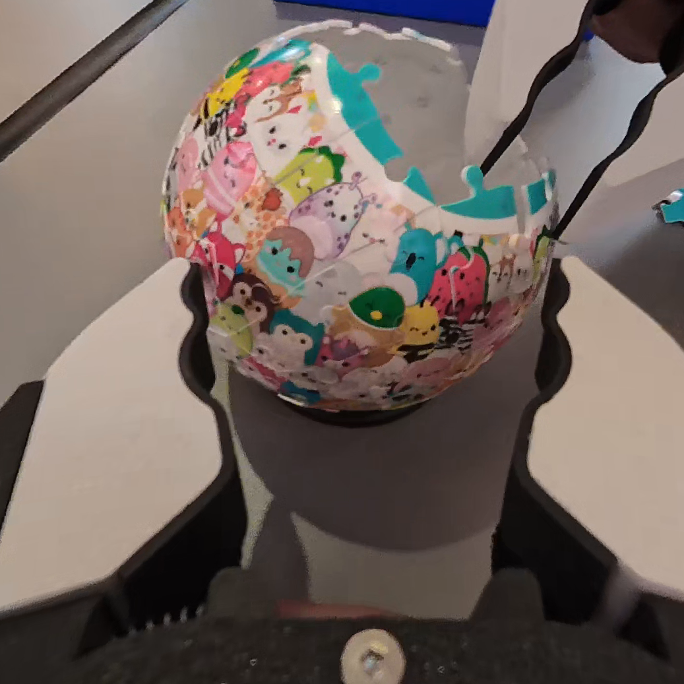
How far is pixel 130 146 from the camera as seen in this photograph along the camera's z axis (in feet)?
1.025

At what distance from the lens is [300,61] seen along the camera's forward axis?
12.9cm

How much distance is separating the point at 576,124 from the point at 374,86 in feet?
0.882

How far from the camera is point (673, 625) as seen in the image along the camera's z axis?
0.183ft

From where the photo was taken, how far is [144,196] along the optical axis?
290mm

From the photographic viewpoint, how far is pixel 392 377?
149 millimetres

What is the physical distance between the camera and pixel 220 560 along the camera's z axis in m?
0.077

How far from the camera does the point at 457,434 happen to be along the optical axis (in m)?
0.216

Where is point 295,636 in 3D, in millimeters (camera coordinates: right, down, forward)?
(-4, 28, 54)

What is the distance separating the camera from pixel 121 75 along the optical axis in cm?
35.2

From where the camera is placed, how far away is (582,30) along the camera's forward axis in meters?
0.122

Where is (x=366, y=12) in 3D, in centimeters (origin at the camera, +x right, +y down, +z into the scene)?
(2.2, -27.3, 41.2)

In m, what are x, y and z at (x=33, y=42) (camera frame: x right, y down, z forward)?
(-0.214, -0.213, 0.372)
